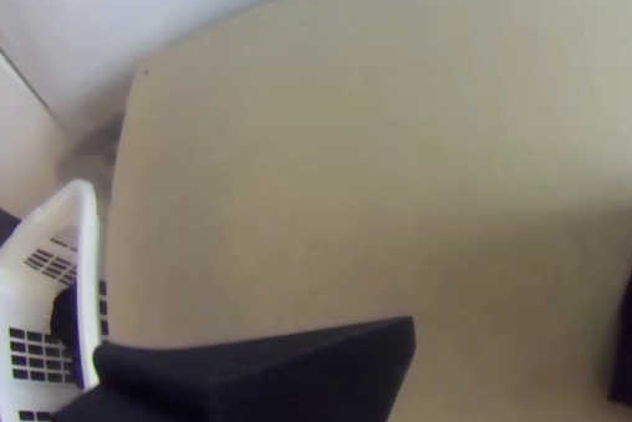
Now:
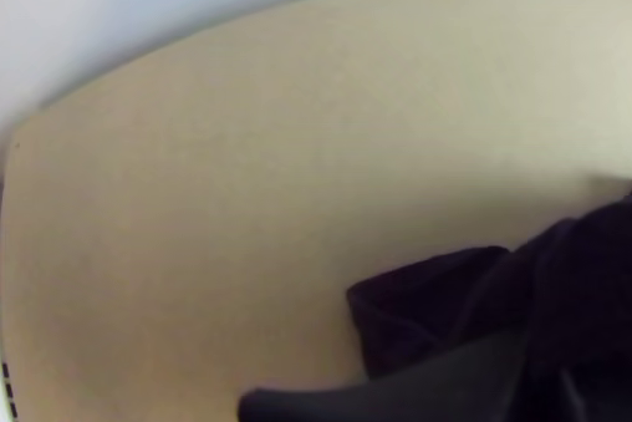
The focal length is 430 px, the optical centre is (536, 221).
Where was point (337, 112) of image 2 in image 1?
[515, 51]
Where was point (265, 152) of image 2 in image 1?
[442, 80]
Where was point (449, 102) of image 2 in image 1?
[621, 52]
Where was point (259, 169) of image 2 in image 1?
[436, 95]
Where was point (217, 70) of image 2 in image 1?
[385, 7]
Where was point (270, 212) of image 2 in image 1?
[448, 133]
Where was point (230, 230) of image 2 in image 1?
[403, 147]
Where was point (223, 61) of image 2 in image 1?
[391, 0]
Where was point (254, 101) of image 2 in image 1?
[428, 35]
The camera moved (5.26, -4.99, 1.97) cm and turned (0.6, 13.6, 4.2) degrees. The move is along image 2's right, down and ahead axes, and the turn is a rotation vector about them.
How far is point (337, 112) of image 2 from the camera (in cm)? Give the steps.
In image 1: (515, 51)
Lens distortion: too large to triangulate
Depth ≈ 32.1 cm
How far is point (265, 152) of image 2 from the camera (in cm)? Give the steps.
In image 1: (442, 80)
Lens distortion: too large to triangulate
Depth ≈ 29.1 cm
